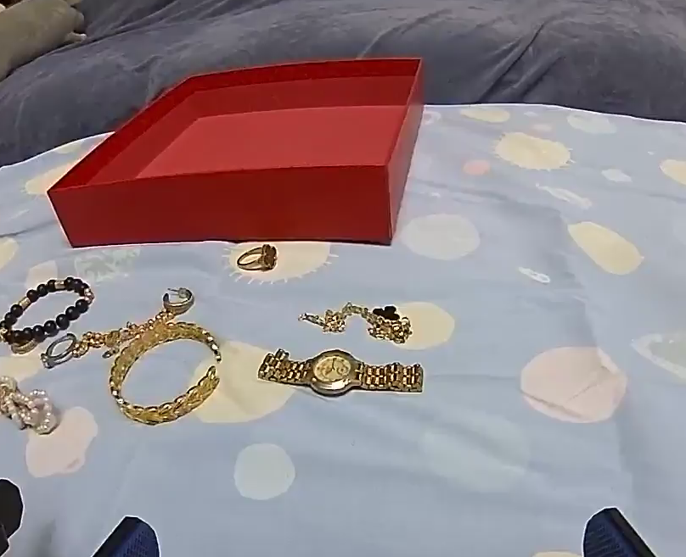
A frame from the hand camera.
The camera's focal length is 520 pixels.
[request] Say which is nearer to the lens: the point at (258, 407) or the point at (422, 29).
[reply] the point at (258, 407)
[request] Between the point at (323, 286) and the point at (626, 437), what's the distance? No need to be exact.
[reply] 170 mm
[request] With the point at (323, 286) as zero, what's the depth of the point at (522, 77)? No need to be exact.
[reply] 556 mm
[request] What's the distance between the point at (258, 407) and the point at (98, 508)? No need to be exact.
[reply] 82 mm
[request] What's the distance to the point at (98, 508) from the camera position? No need to be exact.
[reply] 181 mm
